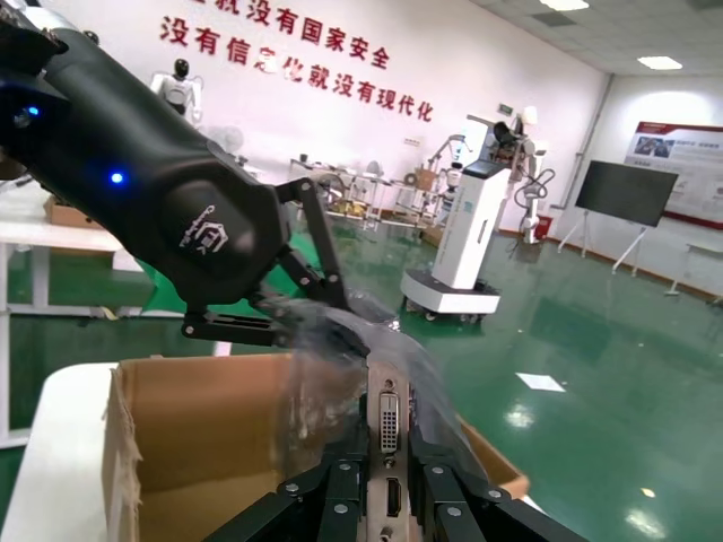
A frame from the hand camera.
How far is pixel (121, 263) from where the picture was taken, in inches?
112.0 in from the camera.

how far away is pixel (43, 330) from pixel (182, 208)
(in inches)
Around 88.1 in.

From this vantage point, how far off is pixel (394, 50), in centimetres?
Approximately 579.9 cm.

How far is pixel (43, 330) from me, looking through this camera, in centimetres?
Looks like 198.0 cm.

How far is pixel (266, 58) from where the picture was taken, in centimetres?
Maybe 525.3 cm.

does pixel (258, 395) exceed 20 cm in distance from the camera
Yep

